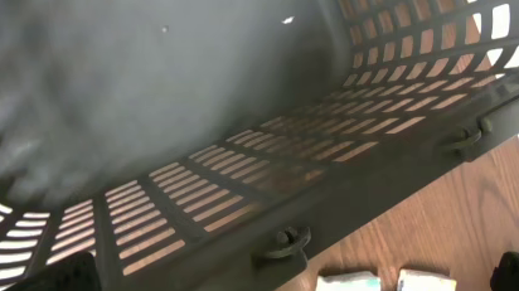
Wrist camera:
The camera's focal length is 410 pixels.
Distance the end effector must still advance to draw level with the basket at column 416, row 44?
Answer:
around 29.8cm
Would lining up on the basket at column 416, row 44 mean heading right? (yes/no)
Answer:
yes
